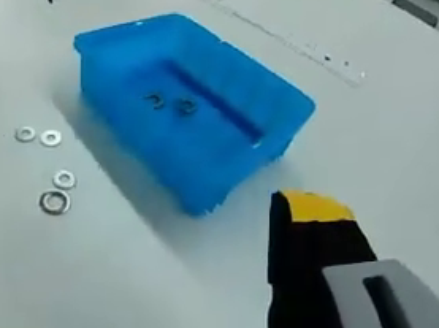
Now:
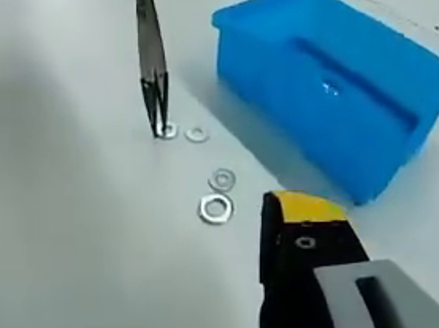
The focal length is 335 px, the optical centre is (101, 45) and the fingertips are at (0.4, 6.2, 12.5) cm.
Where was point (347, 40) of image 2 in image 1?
[210, 66]
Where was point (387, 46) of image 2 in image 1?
[246, 75]
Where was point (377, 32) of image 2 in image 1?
[238, 62]
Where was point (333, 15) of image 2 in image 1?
[199, 43]
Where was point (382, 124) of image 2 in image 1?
[232, 143]
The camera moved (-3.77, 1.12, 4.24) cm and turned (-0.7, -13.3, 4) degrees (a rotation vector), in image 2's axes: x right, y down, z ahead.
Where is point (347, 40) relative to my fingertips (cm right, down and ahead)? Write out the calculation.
Match in image 1: (210, 66)
Lens distortion: too large to triangulate
Depth ≈ 22.6 cm
Right of the camera ≈ 20.7 cm
Down from the camera ≈ -0.4 cm
Offset = (right, down, depth) - fingertips = (20.7, -0.4, 22.6) - (0.4, 6.2, 12.5) = (20.3, -6.6, 10.1) cm
Between the fingers? no
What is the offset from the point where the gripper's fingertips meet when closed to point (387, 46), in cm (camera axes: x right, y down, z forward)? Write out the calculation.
Match in image 1: (246, 75)
Lens distortion: too large to triangulate
Depth ≈ 18.8 cm
Right of the camera ≈ 22.0 cm
Down from the camera ≈ 0.1 cm
Offset = (right, down, depth) - fingertips = (22.0, 0.1, 18.8) - (0.4, 6.2, 12.5) = (21.6, -6.1, 6.3) cm
Between the fingers? no
